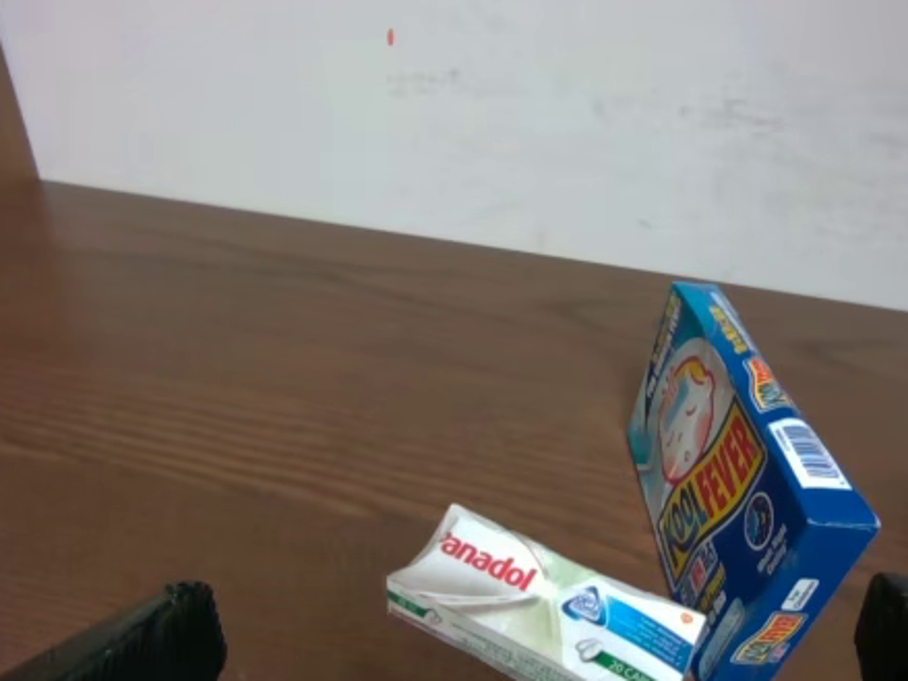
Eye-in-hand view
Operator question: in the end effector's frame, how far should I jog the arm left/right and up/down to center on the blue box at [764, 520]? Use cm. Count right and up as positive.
+8, -8
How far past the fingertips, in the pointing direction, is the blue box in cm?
12
